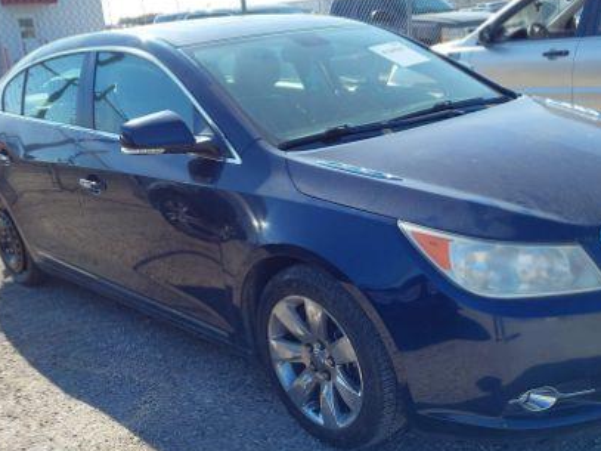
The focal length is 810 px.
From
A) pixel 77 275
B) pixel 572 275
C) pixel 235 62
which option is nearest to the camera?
pixel 572 275

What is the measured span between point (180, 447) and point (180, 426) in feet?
0.57

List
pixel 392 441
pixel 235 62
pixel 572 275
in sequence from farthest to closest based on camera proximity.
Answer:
pixel 235 62 > pixel 392 441 > pixel 572 275

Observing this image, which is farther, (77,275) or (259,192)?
(77,275)

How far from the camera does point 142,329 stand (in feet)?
15.4

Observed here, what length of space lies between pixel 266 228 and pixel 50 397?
1.58 m

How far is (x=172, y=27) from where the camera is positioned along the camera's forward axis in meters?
4.30

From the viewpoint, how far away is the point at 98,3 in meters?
31.3

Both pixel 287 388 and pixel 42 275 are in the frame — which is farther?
pixel 42 275

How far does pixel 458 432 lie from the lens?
272cm

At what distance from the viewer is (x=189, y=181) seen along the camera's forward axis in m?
3.55

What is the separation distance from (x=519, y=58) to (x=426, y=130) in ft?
15.9

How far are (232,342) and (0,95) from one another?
280cm

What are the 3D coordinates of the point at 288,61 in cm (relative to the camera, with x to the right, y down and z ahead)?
(-5, -79, 397)

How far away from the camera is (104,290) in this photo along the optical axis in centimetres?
452

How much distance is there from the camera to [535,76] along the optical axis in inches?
306

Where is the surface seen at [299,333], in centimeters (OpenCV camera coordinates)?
(-1, 43, 318)

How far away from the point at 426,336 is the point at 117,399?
1.81m

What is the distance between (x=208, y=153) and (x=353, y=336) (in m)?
1.07

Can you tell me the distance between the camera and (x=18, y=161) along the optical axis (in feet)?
16.2

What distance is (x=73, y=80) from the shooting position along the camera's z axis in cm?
453

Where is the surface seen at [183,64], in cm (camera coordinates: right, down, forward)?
(-52, -73, 376)

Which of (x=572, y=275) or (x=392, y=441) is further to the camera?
(x=392, y=441)
